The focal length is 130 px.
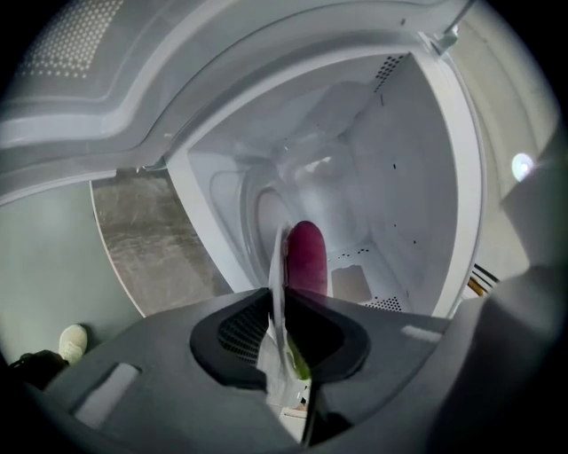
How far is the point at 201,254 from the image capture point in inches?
4.77

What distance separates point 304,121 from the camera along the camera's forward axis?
0.174 m

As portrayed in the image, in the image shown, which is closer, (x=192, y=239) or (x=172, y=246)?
(x=172, y=246)

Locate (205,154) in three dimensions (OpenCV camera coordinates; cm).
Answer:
(-6.7, -6.2, 9.9)

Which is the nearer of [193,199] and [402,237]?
[193,199]

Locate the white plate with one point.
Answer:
(276, 266)

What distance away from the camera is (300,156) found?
0.297 meters

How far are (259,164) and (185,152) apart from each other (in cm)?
13.8

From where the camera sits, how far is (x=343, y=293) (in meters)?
0.224

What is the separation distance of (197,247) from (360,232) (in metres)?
0.362

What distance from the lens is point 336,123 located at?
0.188 metres

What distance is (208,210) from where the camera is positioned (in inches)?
3.78

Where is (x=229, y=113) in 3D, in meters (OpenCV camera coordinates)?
(-0.034, -0.073, 0.067)

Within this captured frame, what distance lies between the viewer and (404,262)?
6.98 inches

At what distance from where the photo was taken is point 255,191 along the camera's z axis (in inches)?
6.72

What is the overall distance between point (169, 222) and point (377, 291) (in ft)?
1.010

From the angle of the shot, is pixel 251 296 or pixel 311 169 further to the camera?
pixel 311 169

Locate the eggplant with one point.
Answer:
(307,255)

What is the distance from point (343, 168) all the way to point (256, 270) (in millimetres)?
304
